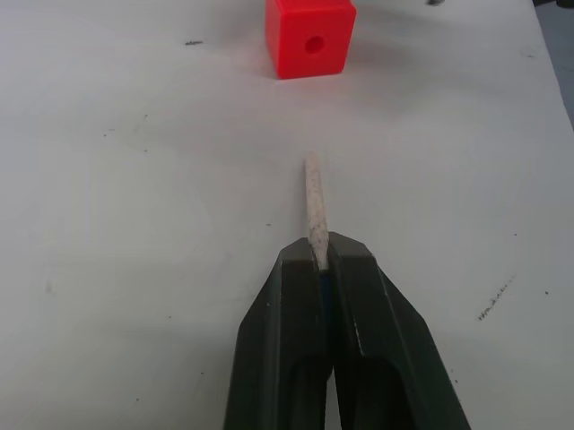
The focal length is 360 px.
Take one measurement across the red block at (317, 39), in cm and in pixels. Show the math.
Physical size ≈ 3.6 cm
Edge pixels: (265, 39), (351, 39)
Size in pixels = 351 − 265 = 86 px
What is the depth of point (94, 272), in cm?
9.7
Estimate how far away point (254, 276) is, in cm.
9.9
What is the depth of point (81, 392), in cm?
8.2
